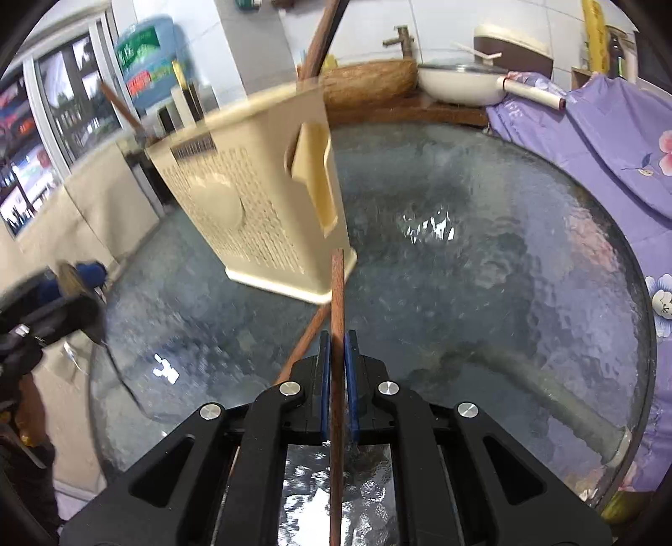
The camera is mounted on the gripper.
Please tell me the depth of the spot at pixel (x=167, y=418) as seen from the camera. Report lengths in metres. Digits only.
0.159

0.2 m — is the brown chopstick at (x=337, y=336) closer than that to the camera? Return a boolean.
True

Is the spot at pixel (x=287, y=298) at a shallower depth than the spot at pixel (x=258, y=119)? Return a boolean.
False

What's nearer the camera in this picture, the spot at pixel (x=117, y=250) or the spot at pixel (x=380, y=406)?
spot at pixel (x=380, y=406)

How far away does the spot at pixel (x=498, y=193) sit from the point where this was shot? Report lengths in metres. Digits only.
0.264

